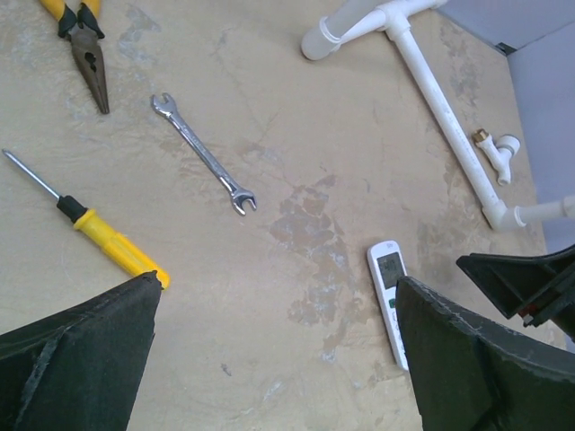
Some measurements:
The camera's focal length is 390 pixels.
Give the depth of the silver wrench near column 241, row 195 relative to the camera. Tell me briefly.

The silver wrench lies at roughly 36.9cm from the camera.

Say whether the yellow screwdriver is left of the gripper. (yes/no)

yes

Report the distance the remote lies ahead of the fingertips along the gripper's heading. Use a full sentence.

The forward distance from the fingertips along the gripper's axis to the remote is 18.4cm.

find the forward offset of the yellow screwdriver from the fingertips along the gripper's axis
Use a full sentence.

For the fingertips to be even with the yellow screwdriver, the arm must advance 9.3cm.

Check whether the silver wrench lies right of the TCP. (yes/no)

no

